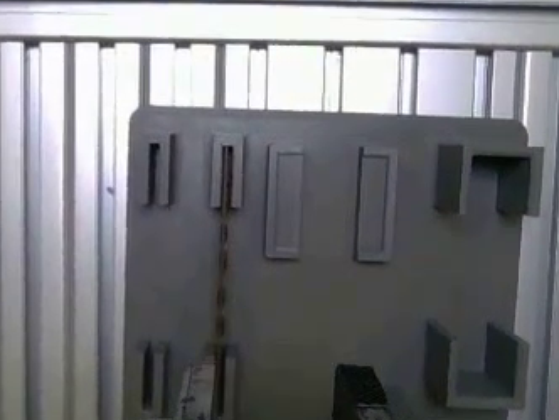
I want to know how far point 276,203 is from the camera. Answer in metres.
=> Depth: 0.34 metres.
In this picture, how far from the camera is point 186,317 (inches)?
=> The depth is 14 inches.
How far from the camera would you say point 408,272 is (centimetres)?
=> 36 centimetres.
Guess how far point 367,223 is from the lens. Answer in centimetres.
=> It's about 35 centimetres away.
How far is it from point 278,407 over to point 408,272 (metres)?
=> It's about 0.10 metres.
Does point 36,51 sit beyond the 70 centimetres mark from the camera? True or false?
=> false
